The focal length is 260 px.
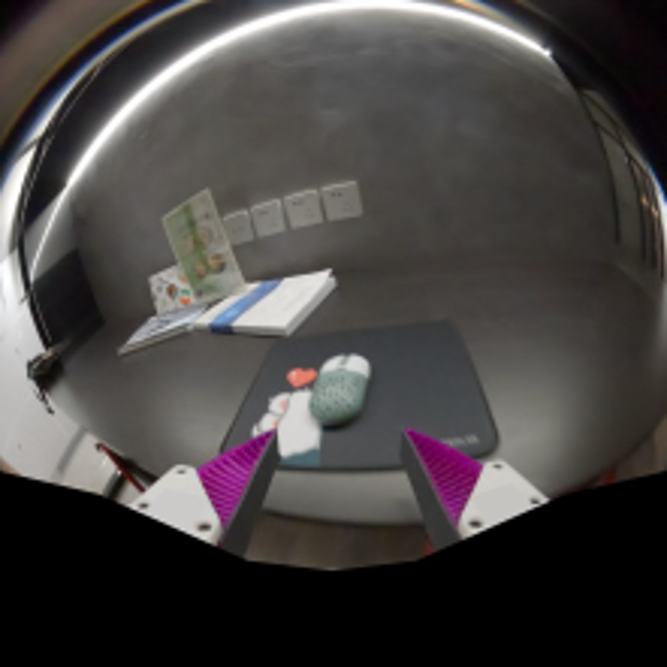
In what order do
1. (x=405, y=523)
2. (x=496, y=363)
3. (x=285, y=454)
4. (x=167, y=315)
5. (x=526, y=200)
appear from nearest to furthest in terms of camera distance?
1. (x=405, y=523)
2. (x=285, y=454)
3. (x=496, y=363)
4. (x=526, y=200)
5. (x=167, y=315)

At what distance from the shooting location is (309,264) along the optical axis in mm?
706

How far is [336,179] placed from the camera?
573 millimetres

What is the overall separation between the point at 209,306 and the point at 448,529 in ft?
2.62

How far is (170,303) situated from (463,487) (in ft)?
3.17

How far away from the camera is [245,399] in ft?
1.12

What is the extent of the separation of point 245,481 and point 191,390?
1.139 ft

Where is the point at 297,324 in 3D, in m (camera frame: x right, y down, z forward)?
(-0.068, -0.017, 0.492)

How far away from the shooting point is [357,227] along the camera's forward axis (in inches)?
24.82

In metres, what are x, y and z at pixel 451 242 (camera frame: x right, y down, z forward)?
(0.302, -0.232, 0.602)

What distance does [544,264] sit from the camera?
0.53 meters

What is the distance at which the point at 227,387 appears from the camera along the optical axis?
0.38 m

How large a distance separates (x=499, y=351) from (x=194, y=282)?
2.608 feet

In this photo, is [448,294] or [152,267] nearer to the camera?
[448,294]

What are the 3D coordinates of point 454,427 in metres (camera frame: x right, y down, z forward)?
(0.122, 0.094, 0.235)

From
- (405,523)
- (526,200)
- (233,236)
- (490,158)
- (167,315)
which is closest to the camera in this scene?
(405,523)

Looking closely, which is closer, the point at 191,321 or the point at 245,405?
the point at 245,405

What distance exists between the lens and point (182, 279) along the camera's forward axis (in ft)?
2.54

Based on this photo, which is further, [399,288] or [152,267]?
[152,267]

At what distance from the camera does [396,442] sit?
0.785 ft

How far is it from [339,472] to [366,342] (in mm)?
214

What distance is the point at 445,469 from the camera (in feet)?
0.34

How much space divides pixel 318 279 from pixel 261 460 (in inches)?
20.11
